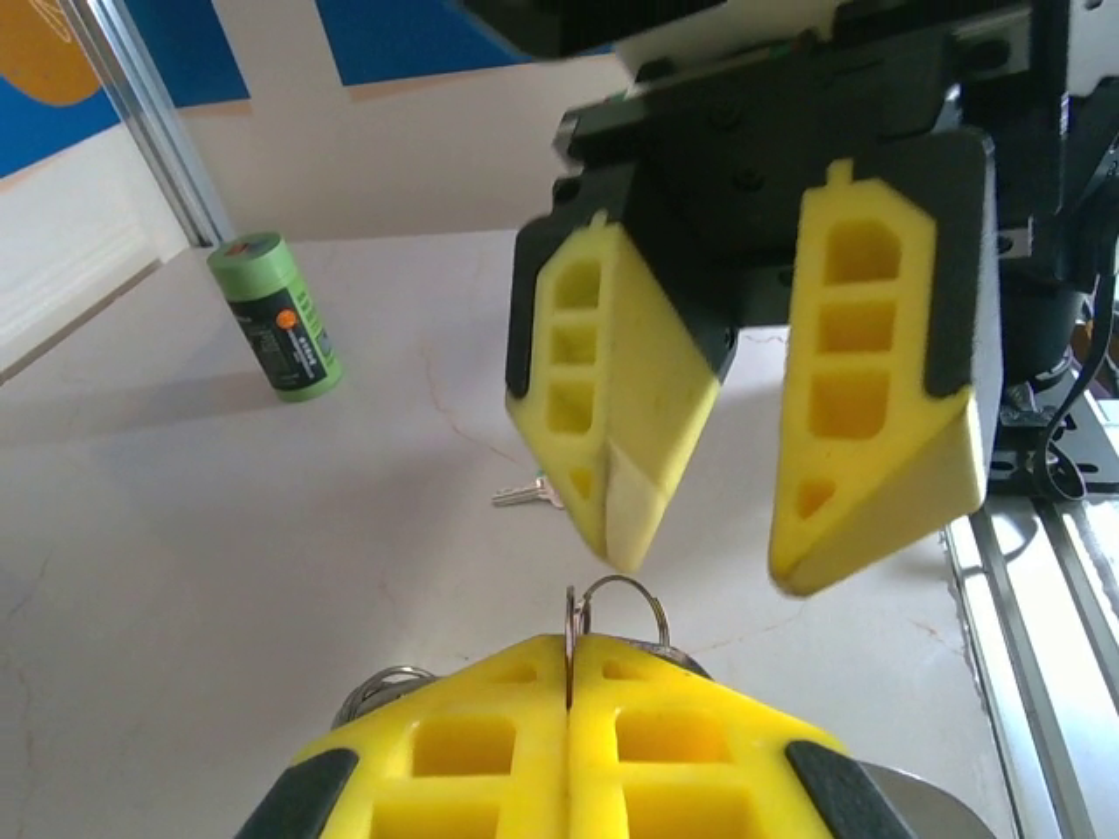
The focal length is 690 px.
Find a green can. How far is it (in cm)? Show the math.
Position in the image: (254, 266)
Endpoints: (239, 238), (319, 393)
Apparent size = √((319 - 239)² + (393 - 238)²) = 174 px
True size ≈ 11.3 cm
Depth = focal length · true size / apparent size = 690 · 11.3 / 174 = 44.8 cm
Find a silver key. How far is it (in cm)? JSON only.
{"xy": [527, 493], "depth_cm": 37.5}
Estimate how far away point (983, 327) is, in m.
0.096
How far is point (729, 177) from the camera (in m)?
0.136
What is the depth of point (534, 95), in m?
0.658
